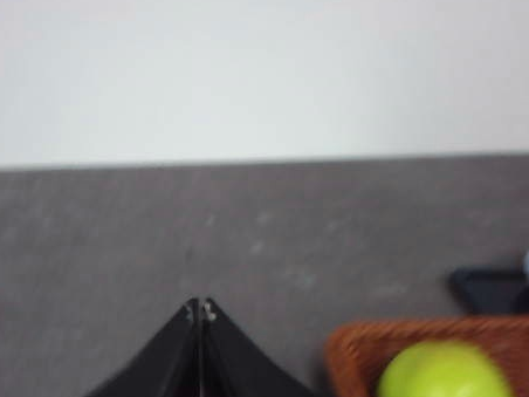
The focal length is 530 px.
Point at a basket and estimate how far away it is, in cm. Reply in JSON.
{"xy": [526, 343], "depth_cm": 37.0}
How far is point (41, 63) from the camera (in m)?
0.728
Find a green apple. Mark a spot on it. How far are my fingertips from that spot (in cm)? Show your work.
Where the fingertips would meet: pixel (200, 316), depth ≈ 13.3 cm
Green apple: pixel (434, 378), depth ≈ 29.8 cm
Ahead = object depth − fingertip depth = 29.8 − 13.3 = 16.5 cm
Right of the fingertips ≈ 13.1 cm
Down from the fingertips ≈ 6.8 cm
Distance = √(ahead² + right² + down²) = √(16.5² + 13.1² + 6.8²) = 22.1 cm
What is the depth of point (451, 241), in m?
0.594
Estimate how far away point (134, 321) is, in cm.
47.4
